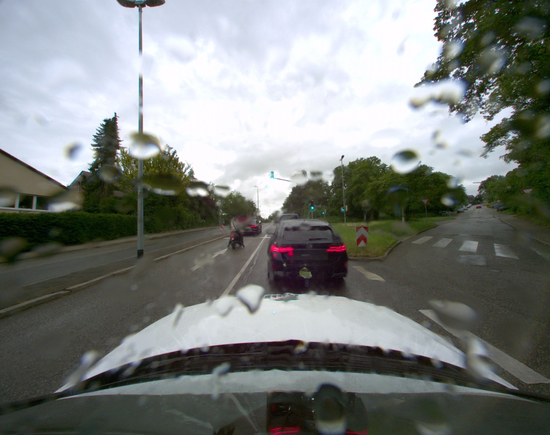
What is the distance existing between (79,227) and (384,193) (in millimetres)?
25055

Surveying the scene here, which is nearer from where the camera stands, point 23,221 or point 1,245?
point 1,245

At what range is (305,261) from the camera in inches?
171

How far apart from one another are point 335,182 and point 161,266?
4880cm

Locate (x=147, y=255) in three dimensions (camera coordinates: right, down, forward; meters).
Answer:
(-5.43, 1.60, 8.49)

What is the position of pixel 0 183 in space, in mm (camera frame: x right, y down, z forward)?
(-23250, -2700, 17188)

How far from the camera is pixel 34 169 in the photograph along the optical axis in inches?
747

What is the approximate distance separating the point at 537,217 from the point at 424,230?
38.5 feet

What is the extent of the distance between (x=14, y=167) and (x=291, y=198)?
59818 millimetres

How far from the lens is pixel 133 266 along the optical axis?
6577 millimetres

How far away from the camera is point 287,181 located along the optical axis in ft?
65.4

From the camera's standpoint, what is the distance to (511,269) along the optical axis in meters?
5.43

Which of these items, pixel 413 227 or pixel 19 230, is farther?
pixel 413 227

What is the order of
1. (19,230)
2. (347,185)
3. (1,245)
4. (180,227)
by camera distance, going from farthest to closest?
1. (347,185)
2. (180,227)
3. (19,230)
4. (1,245)

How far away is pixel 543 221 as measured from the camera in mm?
15548

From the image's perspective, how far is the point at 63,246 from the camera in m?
13.9

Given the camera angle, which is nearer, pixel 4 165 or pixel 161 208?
pixel 4 165

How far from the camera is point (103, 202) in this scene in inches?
911

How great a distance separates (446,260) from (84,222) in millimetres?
21492

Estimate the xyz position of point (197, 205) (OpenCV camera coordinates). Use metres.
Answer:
(-15.38, -1.99, 38.98)

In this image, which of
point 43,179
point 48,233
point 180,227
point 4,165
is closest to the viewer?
point 48,233

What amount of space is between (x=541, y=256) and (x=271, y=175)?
16.4 metres

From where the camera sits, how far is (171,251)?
9.36m
